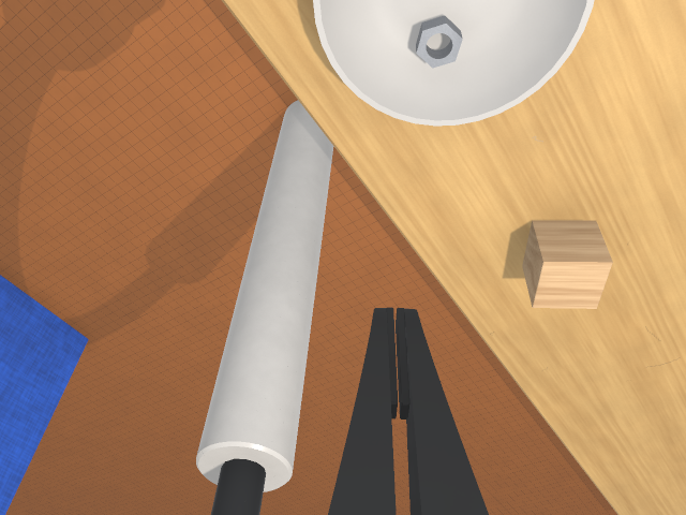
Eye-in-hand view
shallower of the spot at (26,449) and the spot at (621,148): spot at (621,148)
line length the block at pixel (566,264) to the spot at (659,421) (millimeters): 246
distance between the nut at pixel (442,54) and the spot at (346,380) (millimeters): 1280
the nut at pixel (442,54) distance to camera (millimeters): 295
